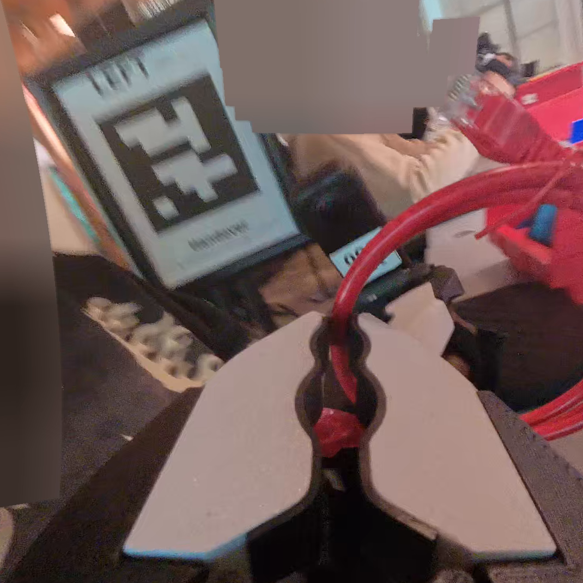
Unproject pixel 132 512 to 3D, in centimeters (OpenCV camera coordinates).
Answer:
(-2.5, 3.5, 6.8)

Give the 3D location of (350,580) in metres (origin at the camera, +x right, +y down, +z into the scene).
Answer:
(0.035, 0.170, 0.235)

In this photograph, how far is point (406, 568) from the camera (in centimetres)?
6.4

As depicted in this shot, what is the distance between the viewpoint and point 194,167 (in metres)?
0.603

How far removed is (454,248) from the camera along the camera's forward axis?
68.5cm

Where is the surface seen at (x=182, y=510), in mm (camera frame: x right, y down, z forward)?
(-17, 35, 68)

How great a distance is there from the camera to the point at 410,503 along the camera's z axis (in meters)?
0.065

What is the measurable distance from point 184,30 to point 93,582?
621 mm

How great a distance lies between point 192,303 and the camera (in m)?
0.461

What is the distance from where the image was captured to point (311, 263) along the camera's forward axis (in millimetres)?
2779

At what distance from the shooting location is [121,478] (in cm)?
7.5

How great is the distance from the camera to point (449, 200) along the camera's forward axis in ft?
0.393

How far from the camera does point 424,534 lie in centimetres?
6.0
